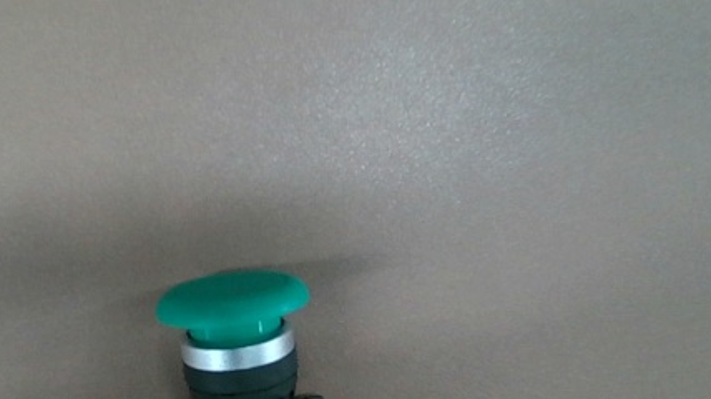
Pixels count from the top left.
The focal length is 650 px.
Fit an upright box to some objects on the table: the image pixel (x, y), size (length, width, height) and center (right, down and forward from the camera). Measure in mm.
- green push button switch: [221, 310], [39, 17, 25], [-32, 29, 168] mm

